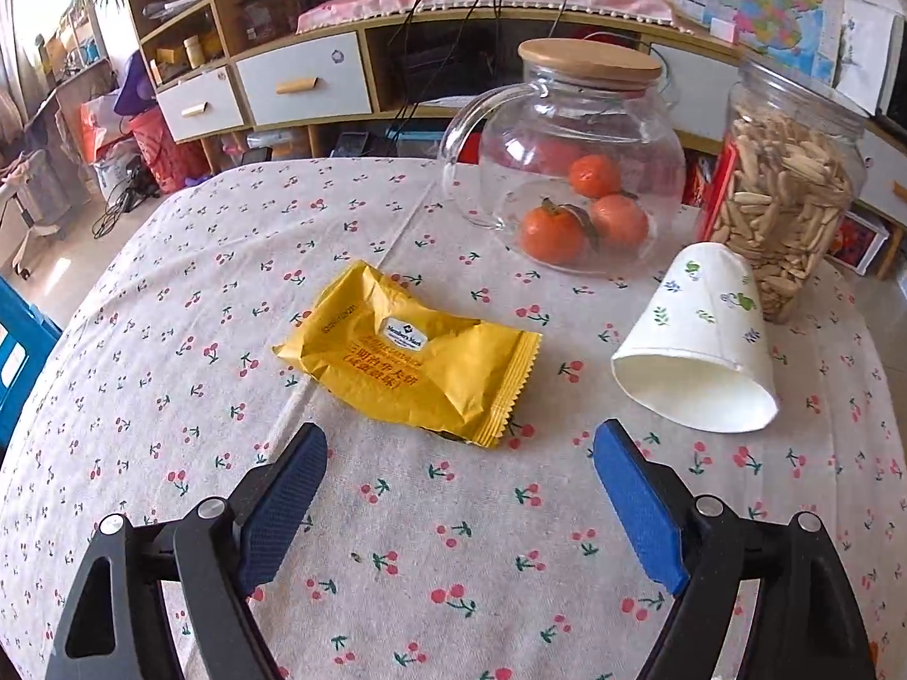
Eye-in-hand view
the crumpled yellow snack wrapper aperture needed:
6.2 centimeters.
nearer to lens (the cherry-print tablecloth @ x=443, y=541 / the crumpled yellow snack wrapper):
The cherry-print tablecloth.
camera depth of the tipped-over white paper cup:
13.6 centimeters.
